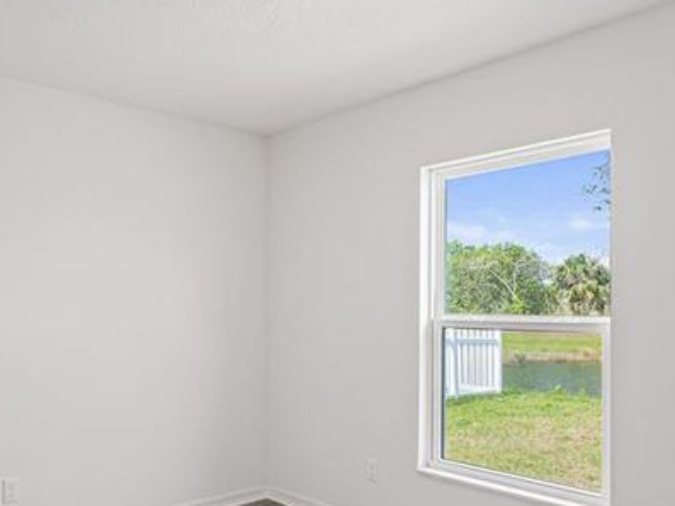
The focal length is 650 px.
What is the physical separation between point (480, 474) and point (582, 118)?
1789mm

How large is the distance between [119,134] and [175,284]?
0.98 meters

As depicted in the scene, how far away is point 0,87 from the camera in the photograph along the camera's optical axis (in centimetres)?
324

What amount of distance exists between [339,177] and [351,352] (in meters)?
1.09

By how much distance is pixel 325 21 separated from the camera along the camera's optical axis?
2866mm

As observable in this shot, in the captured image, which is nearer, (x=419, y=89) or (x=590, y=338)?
(x=590, y=338)

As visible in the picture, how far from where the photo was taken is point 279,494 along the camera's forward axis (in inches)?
171

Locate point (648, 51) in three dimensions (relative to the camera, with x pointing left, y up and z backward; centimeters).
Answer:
(-121, 80, -293)

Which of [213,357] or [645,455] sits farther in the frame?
[213,357]

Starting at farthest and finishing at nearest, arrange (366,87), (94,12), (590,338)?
1. (366,87)
2. (590,338)
3. (94,12)

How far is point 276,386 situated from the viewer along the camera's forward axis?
4.45 m

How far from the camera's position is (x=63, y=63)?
3144 millimetres

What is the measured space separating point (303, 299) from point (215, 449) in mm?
1156

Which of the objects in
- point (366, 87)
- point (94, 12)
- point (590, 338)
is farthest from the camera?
point (366, 87)

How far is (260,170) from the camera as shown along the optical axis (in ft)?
15.2

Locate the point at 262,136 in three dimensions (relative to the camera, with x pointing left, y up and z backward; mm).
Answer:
(564, 816, -4654)

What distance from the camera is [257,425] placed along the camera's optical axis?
444 centimetres

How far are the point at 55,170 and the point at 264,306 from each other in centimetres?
175

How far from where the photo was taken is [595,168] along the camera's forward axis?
3204 millimetres

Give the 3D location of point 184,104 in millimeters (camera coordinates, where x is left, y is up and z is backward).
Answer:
(946, 891, -3890)

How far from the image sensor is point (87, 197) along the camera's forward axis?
11.8 ft

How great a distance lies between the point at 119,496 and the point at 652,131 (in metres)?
3.23

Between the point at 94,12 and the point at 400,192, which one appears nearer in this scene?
the point at 94,12
